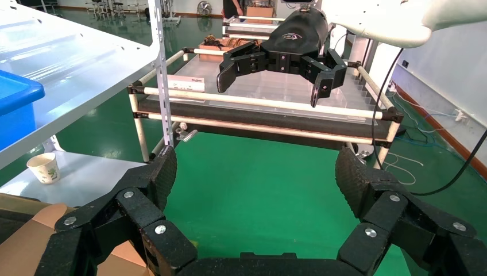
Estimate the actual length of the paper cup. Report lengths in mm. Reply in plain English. It's about 94 millimetres long.
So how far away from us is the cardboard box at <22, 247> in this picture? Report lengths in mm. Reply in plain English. It's 399 millimetres away.
